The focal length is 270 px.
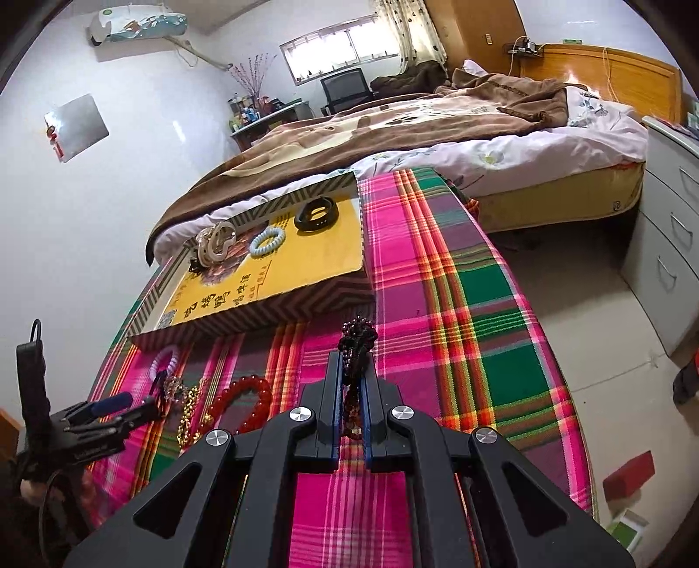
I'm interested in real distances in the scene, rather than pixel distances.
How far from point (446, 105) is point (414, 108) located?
18.0 cm

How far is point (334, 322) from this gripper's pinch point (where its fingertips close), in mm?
86

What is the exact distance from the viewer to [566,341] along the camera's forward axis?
0.555 metres

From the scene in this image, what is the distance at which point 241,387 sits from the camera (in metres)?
0.191

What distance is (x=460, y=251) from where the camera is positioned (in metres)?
0.222

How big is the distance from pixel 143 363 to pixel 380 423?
1.117ft

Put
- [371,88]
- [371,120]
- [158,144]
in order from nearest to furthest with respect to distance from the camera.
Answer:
1. [371,120]
2. [158,144]
3. [371,88]

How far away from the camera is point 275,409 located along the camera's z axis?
0.172 metres

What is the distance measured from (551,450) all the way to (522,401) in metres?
0.036

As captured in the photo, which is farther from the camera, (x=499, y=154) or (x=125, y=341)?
(x=499, y=154)

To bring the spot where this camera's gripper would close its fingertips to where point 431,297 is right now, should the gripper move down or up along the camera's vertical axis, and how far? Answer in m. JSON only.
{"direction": "up", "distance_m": 0.034}

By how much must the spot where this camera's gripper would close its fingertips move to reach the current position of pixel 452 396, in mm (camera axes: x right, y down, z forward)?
(60, 24, 11)

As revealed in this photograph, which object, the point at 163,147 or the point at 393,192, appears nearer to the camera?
the point at 393,192

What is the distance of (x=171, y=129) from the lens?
1.440 meters

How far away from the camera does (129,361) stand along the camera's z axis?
28.2 cm

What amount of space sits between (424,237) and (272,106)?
283.6 cm

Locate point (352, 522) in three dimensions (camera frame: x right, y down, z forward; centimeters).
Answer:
(0.3, 12.2, 10.5)

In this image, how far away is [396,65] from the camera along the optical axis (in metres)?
1.899

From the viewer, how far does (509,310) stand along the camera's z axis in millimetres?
164

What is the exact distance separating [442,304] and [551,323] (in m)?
0.674

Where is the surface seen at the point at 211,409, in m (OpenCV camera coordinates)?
(-0.108, 0.093, 0.180)

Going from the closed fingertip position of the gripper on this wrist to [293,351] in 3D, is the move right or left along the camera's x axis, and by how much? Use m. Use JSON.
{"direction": "left", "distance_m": 0.044}

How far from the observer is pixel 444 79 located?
1.746 metres

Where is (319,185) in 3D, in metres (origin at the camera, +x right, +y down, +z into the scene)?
(-0.041, -0.158, 0.368)

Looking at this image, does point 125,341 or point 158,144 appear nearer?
point 125,341

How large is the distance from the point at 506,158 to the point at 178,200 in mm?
1102

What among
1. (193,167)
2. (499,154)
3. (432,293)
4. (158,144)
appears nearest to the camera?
(432,293)
